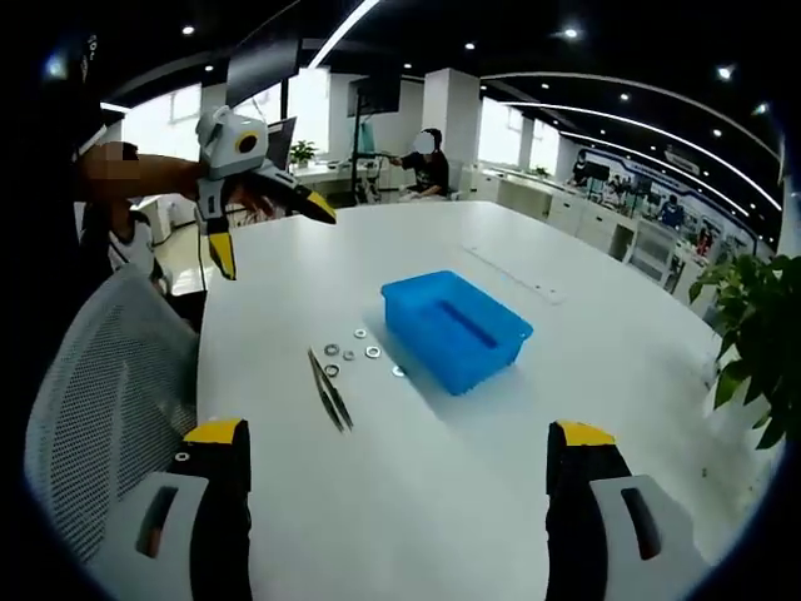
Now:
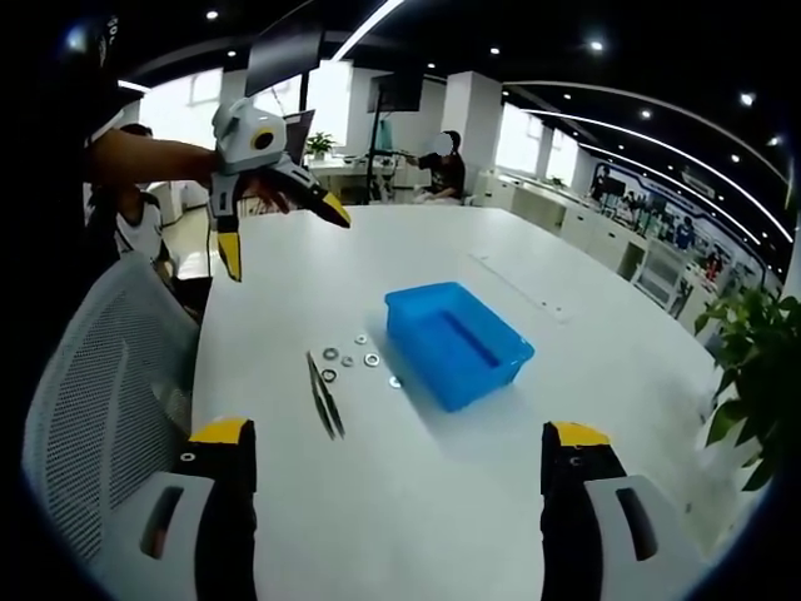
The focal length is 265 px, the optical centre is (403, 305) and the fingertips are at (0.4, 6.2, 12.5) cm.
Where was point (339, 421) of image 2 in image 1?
[346, 414]
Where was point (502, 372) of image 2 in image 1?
[503, 353]
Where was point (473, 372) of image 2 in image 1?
[475, 355]
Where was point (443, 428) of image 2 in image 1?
[449, 413]
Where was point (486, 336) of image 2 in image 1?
[484, 320]
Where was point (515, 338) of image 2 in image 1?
[513, 319]
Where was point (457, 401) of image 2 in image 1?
[461, 384]
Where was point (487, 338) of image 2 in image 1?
[485, 322]
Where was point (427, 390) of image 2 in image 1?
[430, 376]
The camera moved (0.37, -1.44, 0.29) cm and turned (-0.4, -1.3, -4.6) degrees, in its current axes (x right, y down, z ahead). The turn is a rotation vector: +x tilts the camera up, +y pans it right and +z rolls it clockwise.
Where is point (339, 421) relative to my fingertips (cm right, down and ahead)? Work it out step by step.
Same point in image 1: (346, 414)
Lens distortion: too large to triangulate
Estimated depth ~ 24.1 cm
Right of the camera ~ -6.4 cm
Down from the camera ~ 11.5 cm
Offset = (right, down, depth) - fingertips = (-6.4, 11.5, 24.1) - (0.4, 6.2, 12.5) = (-6.8, 5.3, 11.6) cm
Would closing now pinch that exact spot? no
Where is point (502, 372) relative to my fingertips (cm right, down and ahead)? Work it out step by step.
Same point in image 1: (503, 353)
Lens distortion: too large to triangulate
Estimated depth ~ 25.8 cm
Right of the camera ~ 10.4 cm
Down from the camera ~ 7.0 cm
Offset = (right, down, depth) - fingertips = (10.4, 7.0, 25.8) - (0.4, 6.2, 12.5) = (10.0, 0.8, 13.3) cm
Would closing now pinch that exact spot? no
